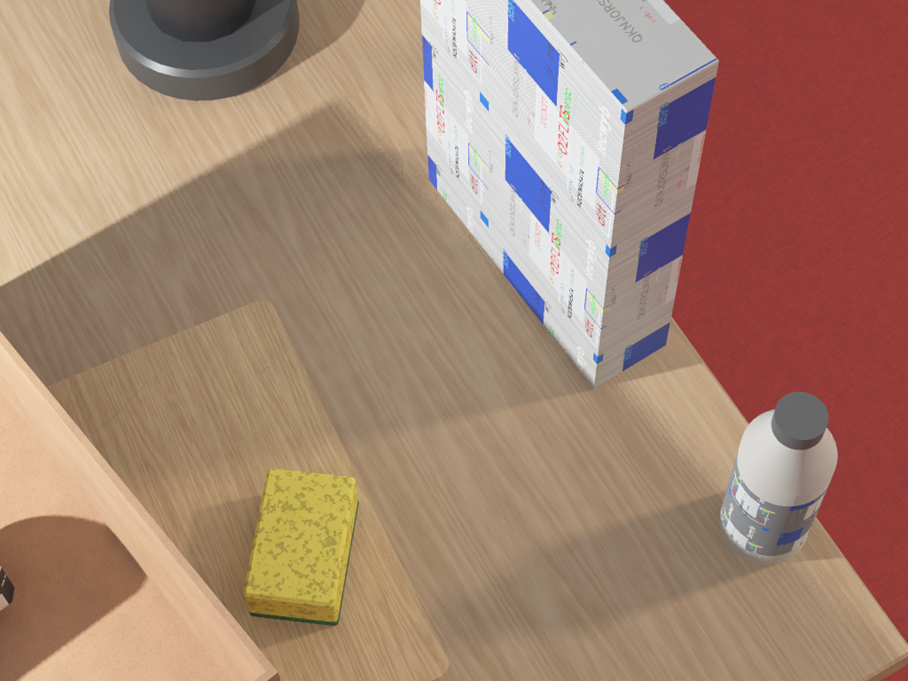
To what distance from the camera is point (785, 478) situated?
3.328 ft

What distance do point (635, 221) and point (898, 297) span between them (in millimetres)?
1116

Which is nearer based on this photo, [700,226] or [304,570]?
[304,570]

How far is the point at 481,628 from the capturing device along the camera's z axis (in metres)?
1.096

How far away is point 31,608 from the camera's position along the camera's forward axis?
110.3 centimetres

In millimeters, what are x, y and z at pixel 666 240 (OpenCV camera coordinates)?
(126, -59, 1058)

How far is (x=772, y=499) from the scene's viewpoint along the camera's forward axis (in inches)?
40.57

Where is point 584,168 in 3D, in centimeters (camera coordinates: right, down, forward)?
(7.3, -9.5, 99.3)

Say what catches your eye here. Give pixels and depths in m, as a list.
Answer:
- sponge (301, 547): 1.083 m
- bottle (778, 481): 1.017 m

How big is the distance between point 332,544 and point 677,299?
1.039 m

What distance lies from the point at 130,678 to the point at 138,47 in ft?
1.499

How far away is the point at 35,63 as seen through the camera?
1311 millimetres

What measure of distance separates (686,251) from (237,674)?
1.165 m

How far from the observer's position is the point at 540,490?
3.740 ft

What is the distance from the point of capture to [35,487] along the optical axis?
1.143 meters

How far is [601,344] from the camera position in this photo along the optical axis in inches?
44.21

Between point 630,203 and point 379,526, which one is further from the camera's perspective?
point 379,526

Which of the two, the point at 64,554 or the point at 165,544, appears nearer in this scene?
the point at 165,544
